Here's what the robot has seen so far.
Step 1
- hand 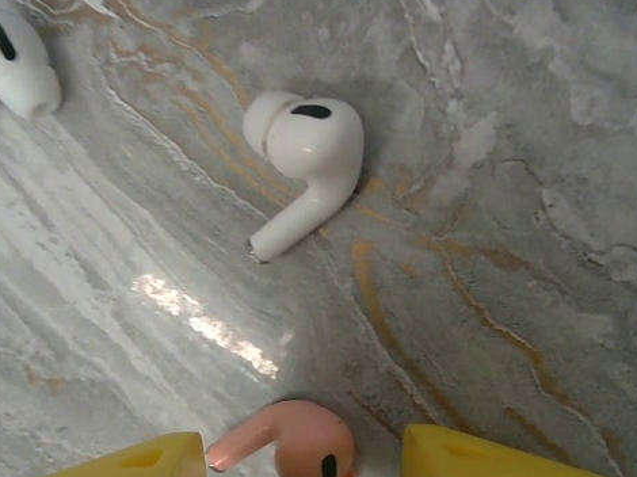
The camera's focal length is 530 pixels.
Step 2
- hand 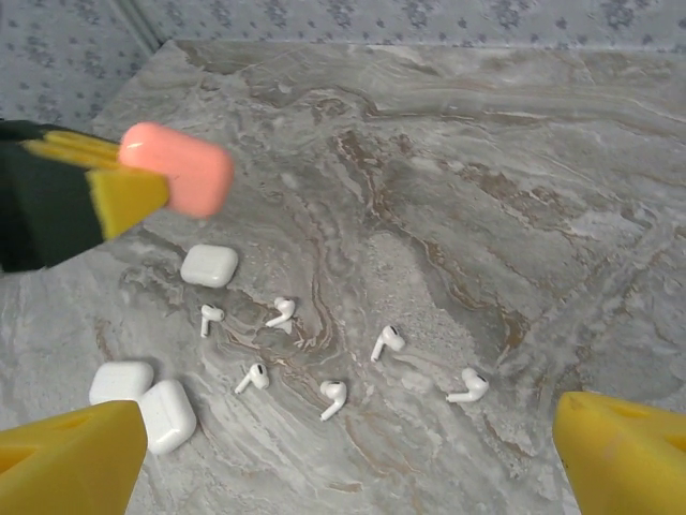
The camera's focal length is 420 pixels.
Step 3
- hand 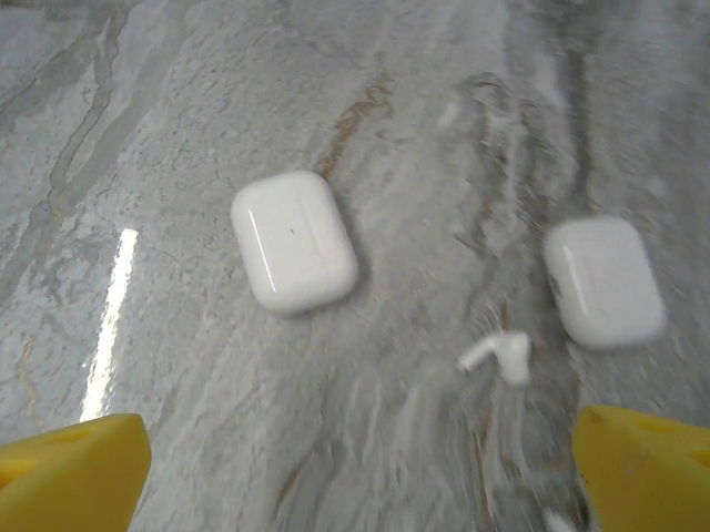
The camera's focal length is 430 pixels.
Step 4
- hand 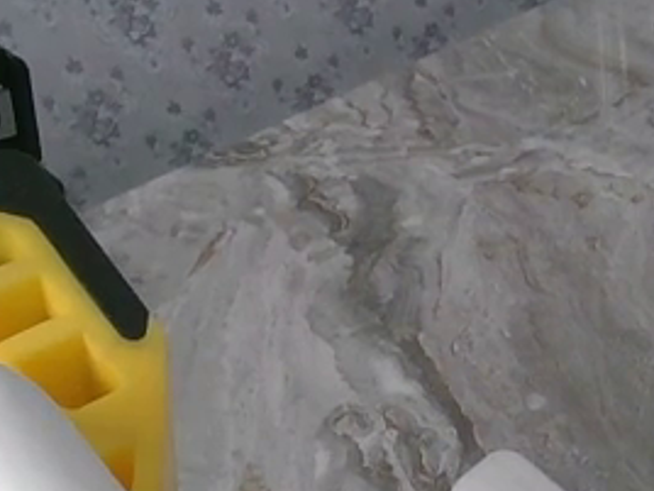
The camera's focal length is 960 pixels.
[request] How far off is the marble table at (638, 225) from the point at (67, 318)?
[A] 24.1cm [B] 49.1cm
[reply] B
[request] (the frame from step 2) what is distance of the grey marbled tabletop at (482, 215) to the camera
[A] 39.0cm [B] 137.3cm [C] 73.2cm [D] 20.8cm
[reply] A
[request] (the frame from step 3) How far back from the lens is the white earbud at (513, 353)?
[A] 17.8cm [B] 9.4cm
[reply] A
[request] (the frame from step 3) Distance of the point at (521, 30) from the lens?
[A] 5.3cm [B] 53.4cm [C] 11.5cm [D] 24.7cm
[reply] D
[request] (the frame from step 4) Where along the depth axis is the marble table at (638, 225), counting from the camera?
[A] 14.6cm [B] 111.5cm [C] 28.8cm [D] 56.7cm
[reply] D
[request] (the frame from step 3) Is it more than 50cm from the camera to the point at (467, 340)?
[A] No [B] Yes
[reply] A
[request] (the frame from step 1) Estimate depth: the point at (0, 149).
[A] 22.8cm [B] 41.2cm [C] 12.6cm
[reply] C
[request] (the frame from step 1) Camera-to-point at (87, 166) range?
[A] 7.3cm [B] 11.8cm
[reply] B
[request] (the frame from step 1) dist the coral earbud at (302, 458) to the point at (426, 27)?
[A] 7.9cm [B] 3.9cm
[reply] A
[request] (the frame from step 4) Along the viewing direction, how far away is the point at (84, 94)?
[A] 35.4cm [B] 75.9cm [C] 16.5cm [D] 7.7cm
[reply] B
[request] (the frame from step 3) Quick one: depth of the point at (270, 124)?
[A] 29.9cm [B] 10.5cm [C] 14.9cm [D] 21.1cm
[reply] D
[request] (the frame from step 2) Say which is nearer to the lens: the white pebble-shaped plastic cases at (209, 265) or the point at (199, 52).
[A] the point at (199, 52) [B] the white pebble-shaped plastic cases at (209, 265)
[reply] B
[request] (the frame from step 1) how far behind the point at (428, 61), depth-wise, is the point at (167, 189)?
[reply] 2.0cm
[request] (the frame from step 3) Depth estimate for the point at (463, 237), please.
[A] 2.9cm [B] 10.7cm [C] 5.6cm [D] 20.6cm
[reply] D
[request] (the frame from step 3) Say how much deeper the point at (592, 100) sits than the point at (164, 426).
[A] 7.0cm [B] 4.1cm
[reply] A
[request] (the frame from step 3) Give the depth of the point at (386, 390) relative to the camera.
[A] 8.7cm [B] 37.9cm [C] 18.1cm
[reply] C
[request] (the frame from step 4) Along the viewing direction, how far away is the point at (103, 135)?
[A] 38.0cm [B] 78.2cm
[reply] B
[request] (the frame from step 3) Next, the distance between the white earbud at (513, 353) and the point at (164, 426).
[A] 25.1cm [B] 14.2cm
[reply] B
